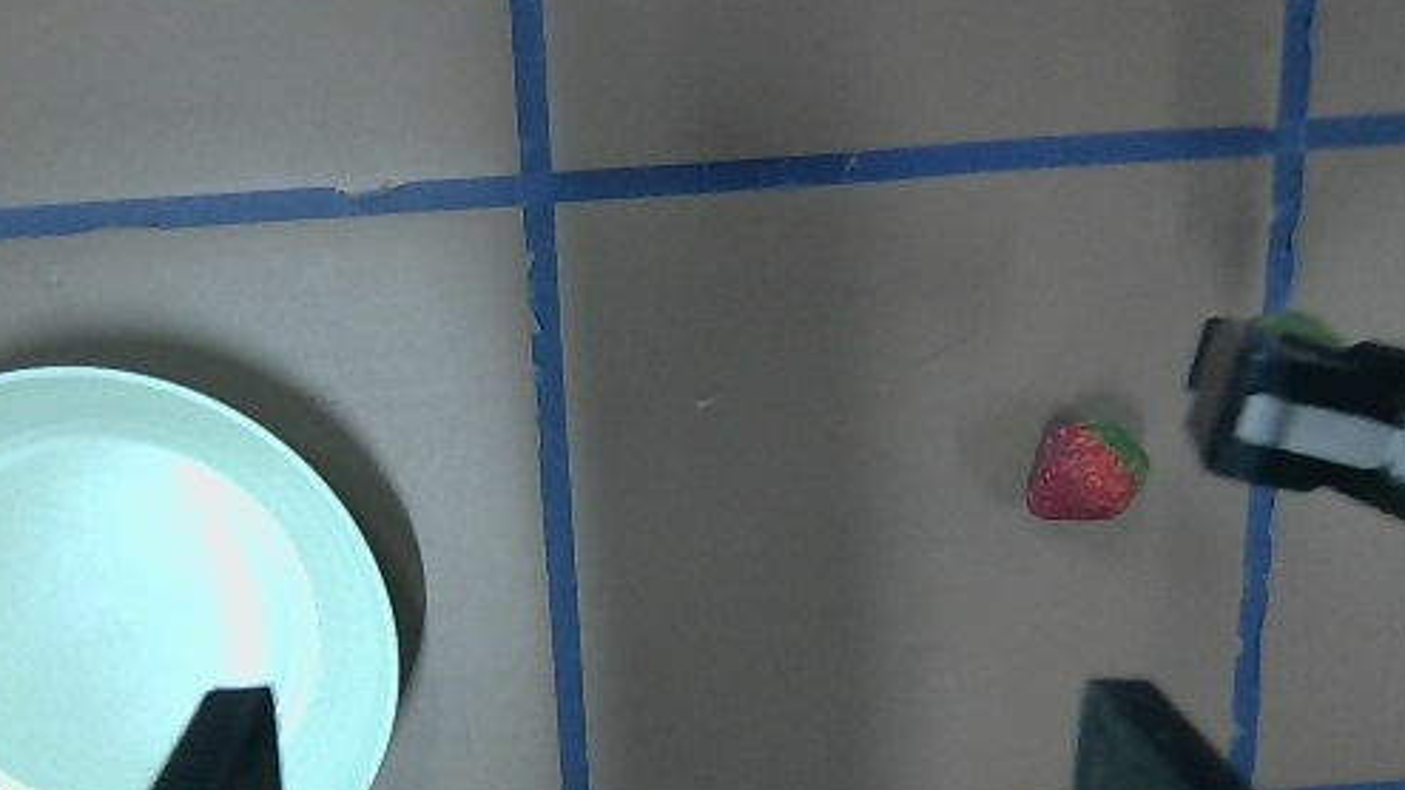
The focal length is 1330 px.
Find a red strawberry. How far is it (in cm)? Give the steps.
Pixel: (1090, 467)
Endpoints: (1087, 424), (1087, 518)
Span in the image = 518 - 424 = 94 px
True span ≈ 3.0 cm
Depth = focal length · true span / span in the image = 1330 · 3.0 / 94 = 42.4 cm
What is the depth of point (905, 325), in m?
0.429
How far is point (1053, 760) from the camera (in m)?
0.470
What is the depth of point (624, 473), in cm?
44.0
